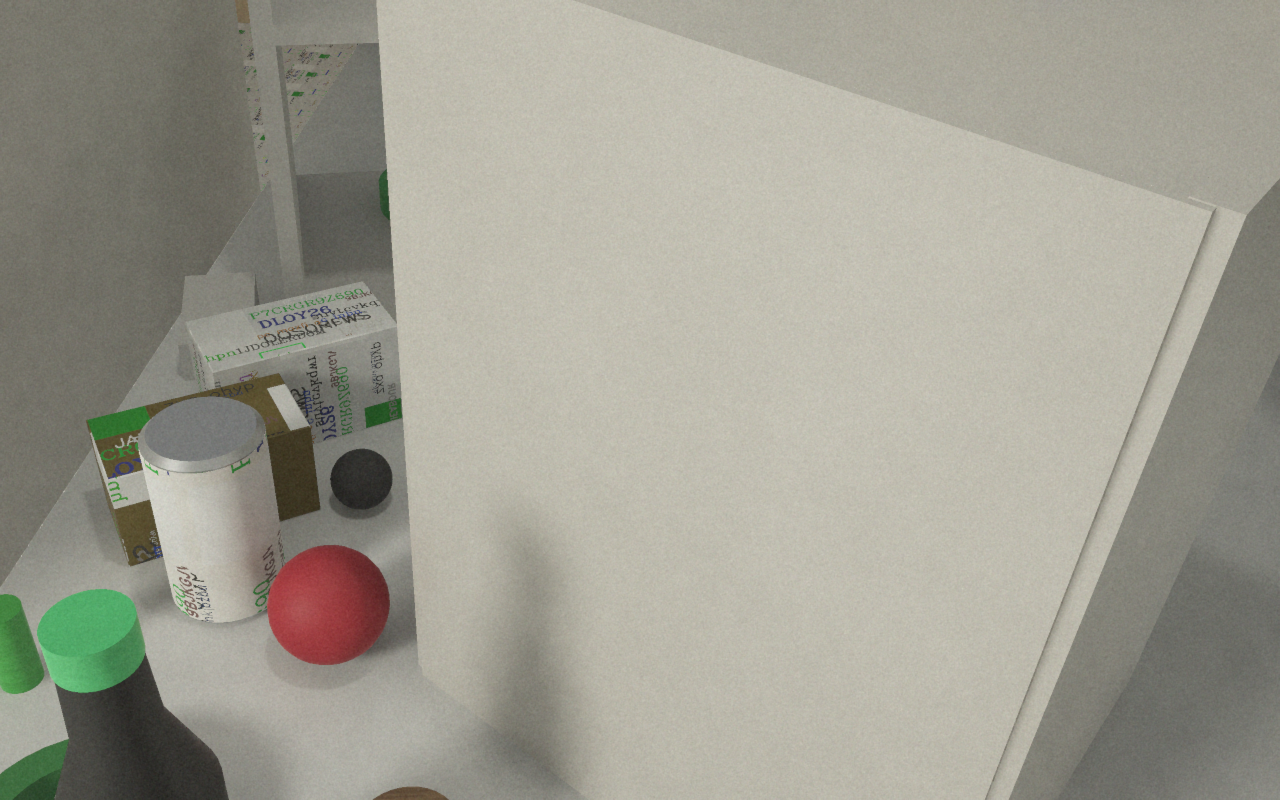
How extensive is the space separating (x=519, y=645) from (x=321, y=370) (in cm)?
30.0

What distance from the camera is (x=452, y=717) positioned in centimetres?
65.0

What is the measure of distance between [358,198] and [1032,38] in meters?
0.82

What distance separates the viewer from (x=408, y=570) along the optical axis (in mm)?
739

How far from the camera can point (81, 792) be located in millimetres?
411

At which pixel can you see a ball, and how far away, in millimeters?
(328, 605), 635 millimeters

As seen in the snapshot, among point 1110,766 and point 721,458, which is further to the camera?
point 1110,766

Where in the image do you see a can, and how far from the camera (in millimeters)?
[214, 506], 638 millimeters

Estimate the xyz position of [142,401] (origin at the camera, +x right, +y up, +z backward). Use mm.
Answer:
(-361, -1, -860)

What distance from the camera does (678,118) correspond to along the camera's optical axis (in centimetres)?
38.4

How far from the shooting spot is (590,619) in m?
0.54

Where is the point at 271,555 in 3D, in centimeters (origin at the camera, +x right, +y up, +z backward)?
(-21.4, -9.0, -68.7)

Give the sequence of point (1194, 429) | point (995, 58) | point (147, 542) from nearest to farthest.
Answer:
point (995, 58) → point (1194, 429) → point (147, 542)

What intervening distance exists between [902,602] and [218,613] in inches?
17.06

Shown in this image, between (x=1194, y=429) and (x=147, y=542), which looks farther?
(x=147, y=542)

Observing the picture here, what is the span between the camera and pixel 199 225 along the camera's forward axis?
4.717 feet

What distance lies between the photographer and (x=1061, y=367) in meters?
0.34

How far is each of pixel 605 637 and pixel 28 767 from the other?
11.61 inches

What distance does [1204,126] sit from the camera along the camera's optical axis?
0.34 meters
